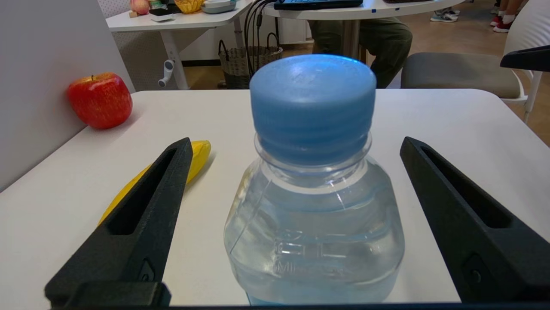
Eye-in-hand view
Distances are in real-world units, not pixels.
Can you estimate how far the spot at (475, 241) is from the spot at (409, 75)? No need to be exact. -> Best guess: 127 cm.
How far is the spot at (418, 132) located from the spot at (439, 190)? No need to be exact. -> The distance is about 28 cm.
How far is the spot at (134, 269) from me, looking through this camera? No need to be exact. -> The spot at (134, 269) sits about 7 cm away.
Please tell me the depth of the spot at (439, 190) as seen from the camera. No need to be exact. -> Around 9 cm.
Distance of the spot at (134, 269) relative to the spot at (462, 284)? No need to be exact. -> Just about 9 cm.
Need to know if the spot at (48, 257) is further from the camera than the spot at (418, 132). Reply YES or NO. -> NO
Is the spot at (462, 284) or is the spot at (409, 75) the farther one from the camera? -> That's the spot at (409, 75).
